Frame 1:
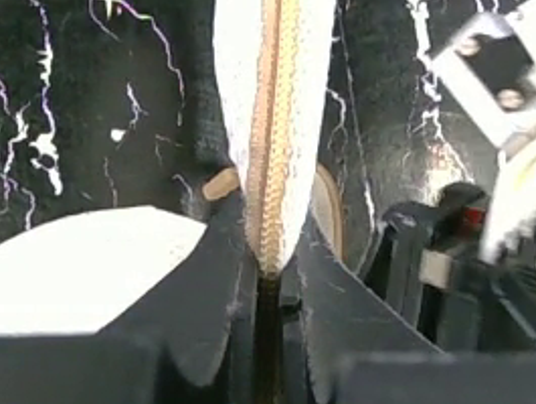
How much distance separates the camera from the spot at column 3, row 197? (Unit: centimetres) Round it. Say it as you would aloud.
thirty-four centimetres
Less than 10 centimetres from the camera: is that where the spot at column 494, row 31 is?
no
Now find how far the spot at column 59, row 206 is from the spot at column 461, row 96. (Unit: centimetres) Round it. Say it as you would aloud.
nineteen centimetres
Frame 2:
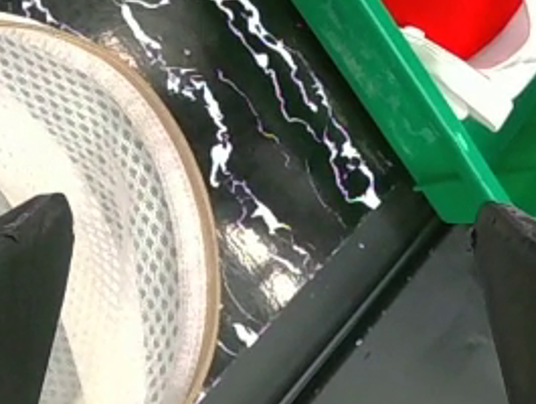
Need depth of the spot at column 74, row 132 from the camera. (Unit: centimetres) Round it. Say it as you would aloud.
twenty-eight centimetres
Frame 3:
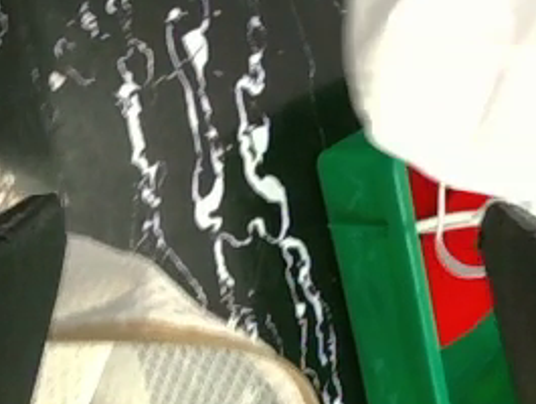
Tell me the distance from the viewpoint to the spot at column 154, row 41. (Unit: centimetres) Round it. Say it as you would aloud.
thirty-five centimetres
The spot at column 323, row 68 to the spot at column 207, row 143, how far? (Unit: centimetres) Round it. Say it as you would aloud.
ten centimetres
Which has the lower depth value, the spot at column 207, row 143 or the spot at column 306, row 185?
the spot at column 207, row 143
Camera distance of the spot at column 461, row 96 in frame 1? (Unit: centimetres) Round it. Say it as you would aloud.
twenty-three centimetres
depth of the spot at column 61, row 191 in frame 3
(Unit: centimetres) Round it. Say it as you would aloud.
thirty-two centimetres
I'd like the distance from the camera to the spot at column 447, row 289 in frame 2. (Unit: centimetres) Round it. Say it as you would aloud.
forty-five centimetres
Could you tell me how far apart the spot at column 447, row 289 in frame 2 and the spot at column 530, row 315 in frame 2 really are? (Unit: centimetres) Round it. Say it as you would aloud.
thirty-four centimetres
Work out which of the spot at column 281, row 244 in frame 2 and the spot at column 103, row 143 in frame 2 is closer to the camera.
the spot at column 103, row 143 in frame 2
